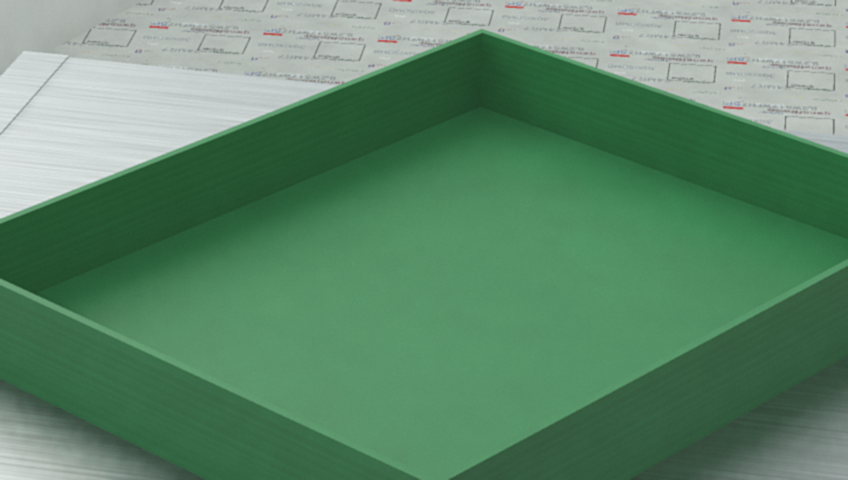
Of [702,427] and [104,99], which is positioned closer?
[702,427]

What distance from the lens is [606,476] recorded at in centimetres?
76.5

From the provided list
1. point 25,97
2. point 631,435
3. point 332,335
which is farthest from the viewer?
point 25,97

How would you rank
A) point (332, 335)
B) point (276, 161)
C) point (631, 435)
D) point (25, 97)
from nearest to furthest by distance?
point (631, 435) < point (332, 335) < point (276, 161) < point (25, 97)

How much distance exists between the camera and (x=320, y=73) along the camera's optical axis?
4.73 metres

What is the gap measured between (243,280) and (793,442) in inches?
6.47

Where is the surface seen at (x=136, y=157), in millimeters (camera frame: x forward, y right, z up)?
(945, -86, 25)

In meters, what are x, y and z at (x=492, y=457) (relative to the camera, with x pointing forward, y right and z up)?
(0.726, 0.016, -0.050)

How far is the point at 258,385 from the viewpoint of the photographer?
0.81m

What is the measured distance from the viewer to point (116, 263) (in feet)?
2.86

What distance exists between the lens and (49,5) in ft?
15.64

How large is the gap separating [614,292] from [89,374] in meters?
0.15

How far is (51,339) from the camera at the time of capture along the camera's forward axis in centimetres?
79.5

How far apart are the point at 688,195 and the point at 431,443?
0.17 m

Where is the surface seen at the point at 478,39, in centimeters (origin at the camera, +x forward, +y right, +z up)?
(96.6, 1.7, 6.2)

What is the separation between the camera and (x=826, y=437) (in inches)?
31.27

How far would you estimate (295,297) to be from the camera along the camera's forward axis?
854mm

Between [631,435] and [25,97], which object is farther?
[25,97]

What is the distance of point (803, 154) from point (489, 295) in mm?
105

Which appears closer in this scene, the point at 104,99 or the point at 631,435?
the point at 631,435

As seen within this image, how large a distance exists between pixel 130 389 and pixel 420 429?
2.87 inches

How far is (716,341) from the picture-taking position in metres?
0.78

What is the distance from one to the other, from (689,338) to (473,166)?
0.12 meters
